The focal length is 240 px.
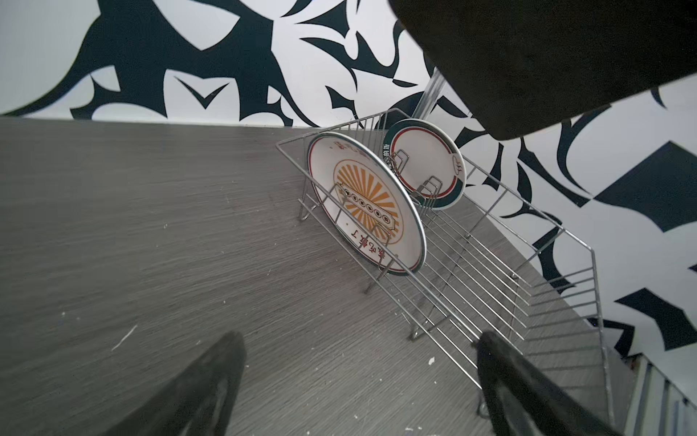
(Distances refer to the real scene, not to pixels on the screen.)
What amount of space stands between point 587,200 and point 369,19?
58.1cm

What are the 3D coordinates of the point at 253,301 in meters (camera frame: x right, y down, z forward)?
(-0.123, 0.103, 0.289)

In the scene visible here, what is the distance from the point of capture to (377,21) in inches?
20.98

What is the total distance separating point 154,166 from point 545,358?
0.661 meters

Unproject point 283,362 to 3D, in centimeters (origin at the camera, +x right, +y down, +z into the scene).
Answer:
(-7.9, 15.4, 26.0)

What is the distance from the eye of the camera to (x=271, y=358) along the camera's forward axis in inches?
10.21

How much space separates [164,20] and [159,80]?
0.088 m

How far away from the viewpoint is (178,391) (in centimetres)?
6.3

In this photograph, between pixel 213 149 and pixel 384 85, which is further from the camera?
pixel 384 85

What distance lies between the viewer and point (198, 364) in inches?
2.85

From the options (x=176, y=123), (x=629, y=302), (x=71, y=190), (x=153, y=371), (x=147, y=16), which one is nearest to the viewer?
(x=153, y=371)

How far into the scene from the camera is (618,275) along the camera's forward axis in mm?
485

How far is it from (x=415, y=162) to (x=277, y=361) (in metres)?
0.380

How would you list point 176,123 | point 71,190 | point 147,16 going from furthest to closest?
point 176,123
point 147,16
point 71,190

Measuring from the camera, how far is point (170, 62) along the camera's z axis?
40.1 cm

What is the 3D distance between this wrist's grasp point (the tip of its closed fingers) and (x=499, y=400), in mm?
51

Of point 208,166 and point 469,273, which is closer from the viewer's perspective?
point 208,166

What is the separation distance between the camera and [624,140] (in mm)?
453

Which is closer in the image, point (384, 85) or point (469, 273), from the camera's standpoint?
point (469, 273)

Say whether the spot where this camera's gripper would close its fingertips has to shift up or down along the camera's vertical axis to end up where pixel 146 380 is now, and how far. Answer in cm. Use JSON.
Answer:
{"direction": "down", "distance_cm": 9.2}

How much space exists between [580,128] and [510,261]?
291 millimetres

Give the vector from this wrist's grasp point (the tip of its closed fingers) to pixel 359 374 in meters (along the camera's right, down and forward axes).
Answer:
(0.004, 0.128, 0.186)

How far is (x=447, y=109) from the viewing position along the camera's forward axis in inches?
28.63

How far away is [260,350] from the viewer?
0.260 metres

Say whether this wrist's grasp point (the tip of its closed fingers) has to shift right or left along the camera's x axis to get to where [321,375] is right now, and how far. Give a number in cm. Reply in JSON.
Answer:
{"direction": "left", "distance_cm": 3.8}

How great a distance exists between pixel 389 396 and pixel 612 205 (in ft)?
1.792

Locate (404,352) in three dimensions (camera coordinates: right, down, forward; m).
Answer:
(0.061, 0.174, 0.315)
